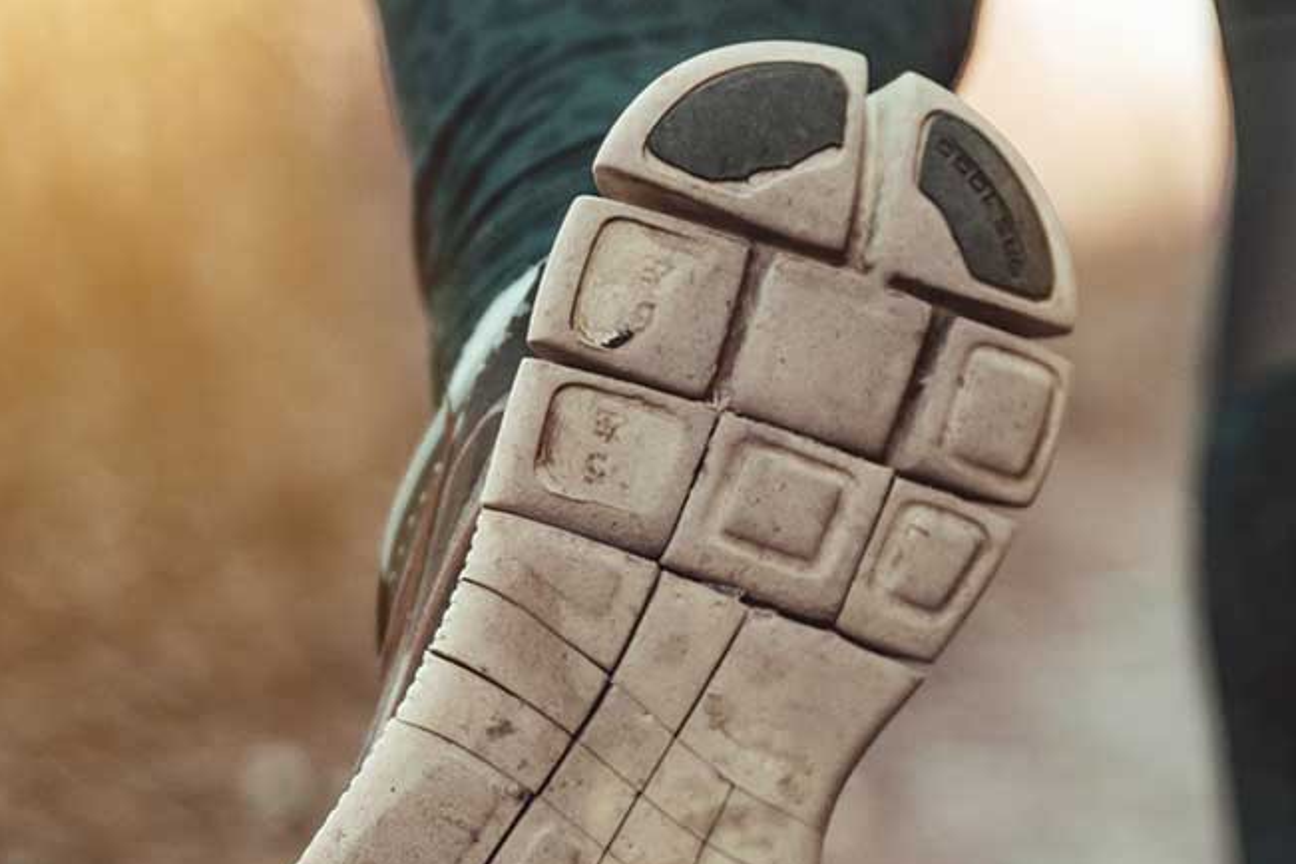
the shoe upper near [444, 490] depth	27.1 inches
